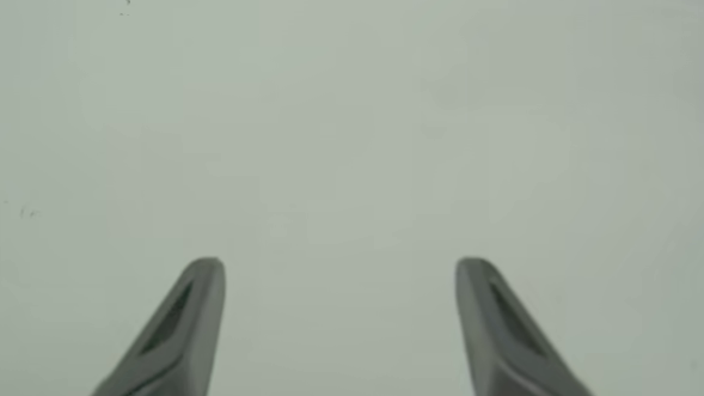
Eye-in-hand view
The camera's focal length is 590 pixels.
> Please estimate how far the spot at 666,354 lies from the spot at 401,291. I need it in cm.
27.0cm
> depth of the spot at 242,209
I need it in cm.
Depth: 61.8cm.
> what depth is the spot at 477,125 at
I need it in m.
Roughly 0.598m from the viewpoint.
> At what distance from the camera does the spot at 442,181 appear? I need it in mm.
It's roughly 600mm from the lens.
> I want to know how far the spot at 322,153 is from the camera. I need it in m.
I'd estimate 0.611m.
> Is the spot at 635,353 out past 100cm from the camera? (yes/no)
No
